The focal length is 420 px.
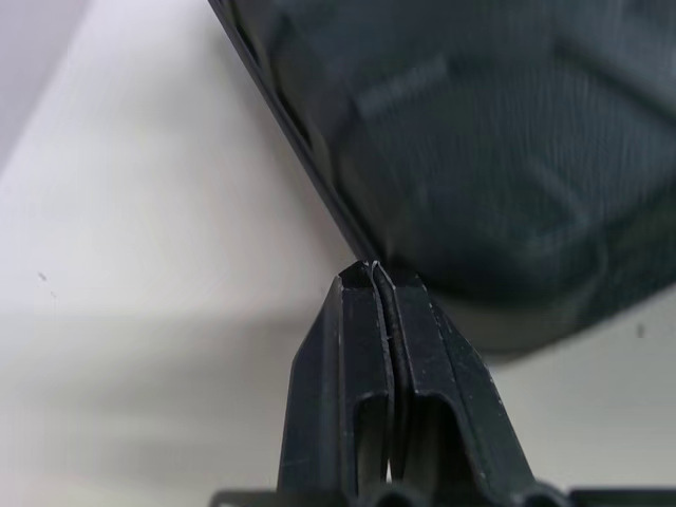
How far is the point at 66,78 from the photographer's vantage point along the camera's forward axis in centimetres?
19.7

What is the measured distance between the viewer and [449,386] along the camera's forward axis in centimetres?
6.1

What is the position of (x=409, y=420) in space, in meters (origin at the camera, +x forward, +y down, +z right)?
(0.061, 0.025, 0.011)

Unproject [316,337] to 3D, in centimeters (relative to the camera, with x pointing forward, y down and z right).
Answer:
(6.8, 1.4, -0.3)

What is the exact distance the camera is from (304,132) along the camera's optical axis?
0.12 metres

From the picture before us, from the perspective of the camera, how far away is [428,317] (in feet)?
0.24

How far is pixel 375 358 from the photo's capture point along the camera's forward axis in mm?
63

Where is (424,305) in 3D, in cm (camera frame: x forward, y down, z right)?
(7.5, 0.9, 1.6)

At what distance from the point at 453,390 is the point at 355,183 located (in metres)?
0.06

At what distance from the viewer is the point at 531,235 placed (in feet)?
0.27

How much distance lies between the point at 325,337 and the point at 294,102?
81 mm

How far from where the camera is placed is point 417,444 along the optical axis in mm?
63

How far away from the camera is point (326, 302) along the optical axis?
78 millimetres

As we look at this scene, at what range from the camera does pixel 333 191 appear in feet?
0.38

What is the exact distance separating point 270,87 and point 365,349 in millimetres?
113

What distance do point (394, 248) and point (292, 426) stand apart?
0.161 feet
